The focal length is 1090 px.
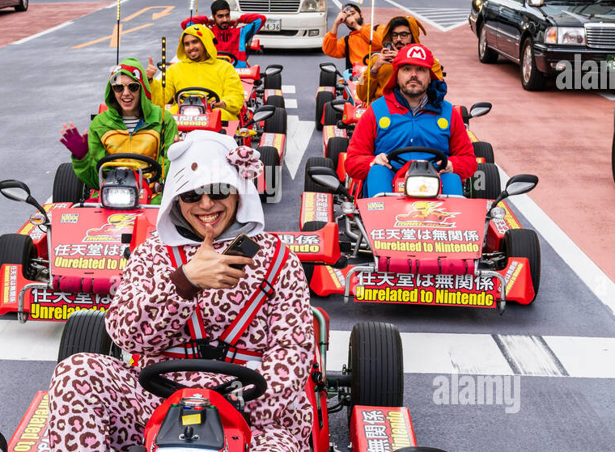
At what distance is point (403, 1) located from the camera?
1424 inches

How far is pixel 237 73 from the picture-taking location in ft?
34.7

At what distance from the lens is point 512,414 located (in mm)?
4988

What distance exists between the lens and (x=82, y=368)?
11.5 ft

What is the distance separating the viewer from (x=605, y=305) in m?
6.54

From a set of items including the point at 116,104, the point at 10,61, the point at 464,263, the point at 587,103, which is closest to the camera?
the point at 464,263

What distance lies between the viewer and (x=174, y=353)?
3.77m

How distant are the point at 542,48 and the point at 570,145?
3740 millimetres

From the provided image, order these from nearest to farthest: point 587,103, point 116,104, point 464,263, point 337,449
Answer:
1. point 337,449
2. point 464,263
3. point 116,104
4. point 587,103

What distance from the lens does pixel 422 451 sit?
3066 mm

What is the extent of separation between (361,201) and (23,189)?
204cm

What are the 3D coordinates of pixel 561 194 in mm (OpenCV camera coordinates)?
(2119, -264, 9277)

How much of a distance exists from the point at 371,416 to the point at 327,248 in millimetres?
2297

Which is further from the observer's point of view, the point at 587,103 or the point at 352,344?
the point at 587,103

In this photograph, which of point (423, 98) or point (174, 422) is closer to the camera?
point (174, 422)

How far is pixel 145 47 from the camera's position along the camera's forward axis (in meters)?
19.4

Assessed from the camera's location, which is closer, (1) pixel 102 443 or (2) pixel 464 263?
(1) pixel 102 443

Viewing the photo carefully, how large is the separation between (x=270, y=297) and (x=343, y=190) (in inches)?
127

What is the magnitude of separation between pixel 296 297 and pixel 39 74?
46.1 ft

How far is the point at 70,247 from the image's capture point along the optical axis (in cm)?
592

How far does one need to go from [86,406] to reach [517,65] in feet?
53.7

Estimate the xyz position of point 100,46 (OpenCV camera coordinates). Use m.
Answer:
(-3.94, -3.43, 20.63)

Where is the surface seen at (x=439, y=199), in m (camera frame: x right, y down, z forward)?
(0.79, -0.16, 6.62)
